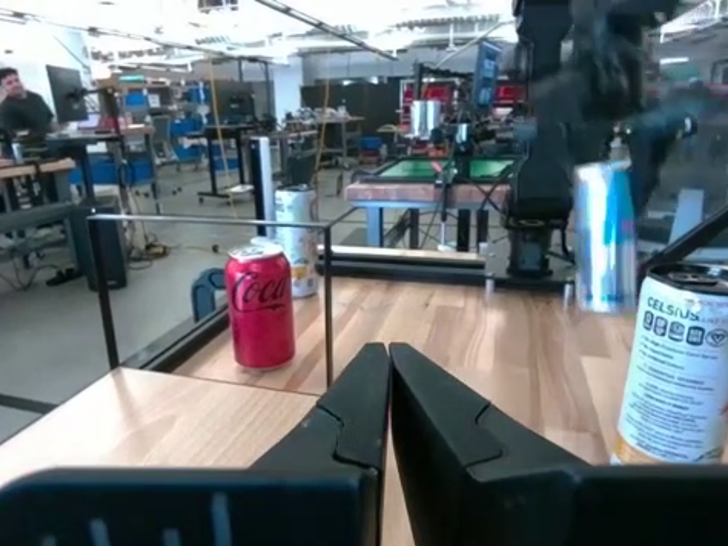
Operator: Gripper needs clearance from the red can at 257,269. Right or left?
Robot: right
Operator: From the camera's view, compared with the red can at 257,269, is the white can at 701,299 right or left?
Robot: right
Operator: Is the white can at 701,299 farther from the camera than the red can at 257,269? Answer farther if so, closer if not.
Robot: closer
